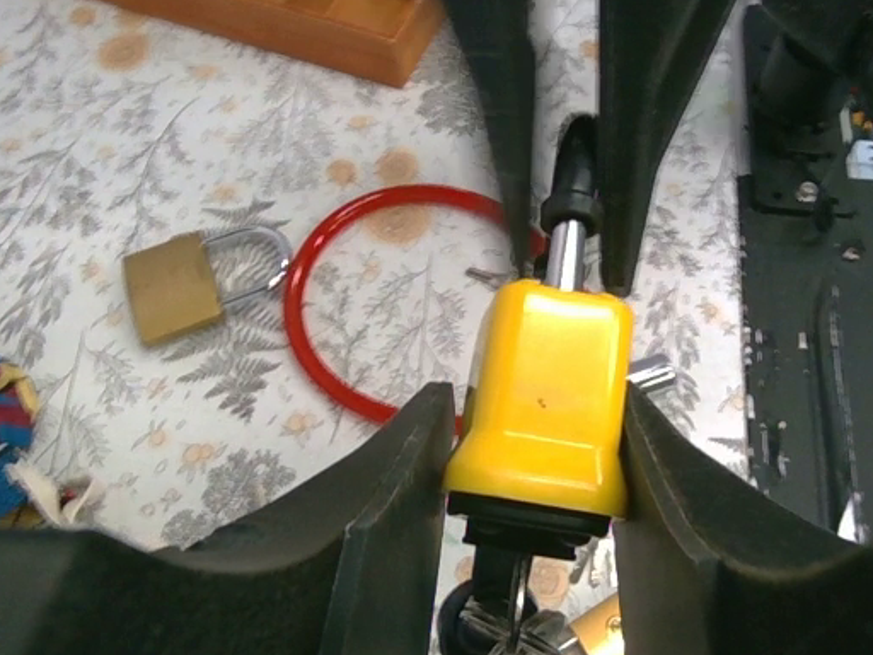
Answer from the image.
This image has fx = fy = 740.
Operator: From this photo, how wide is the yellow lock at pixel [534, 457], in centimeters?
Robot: It's about 2.2 centimeters across.
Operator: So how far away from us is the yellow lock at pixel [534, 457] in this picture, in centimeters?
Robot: Roughly 10.4 centimeters.
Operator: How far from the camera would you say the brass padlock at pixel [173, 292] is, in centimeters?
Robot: It's 45.0 centimeters away.
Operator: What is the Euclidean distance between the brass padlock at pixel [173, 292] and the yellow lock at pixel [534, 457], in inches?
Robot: Looks like 16.3 inches.
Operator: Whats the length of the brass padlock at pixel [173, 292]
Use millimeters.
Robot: Around 101 millimeters, longest side.
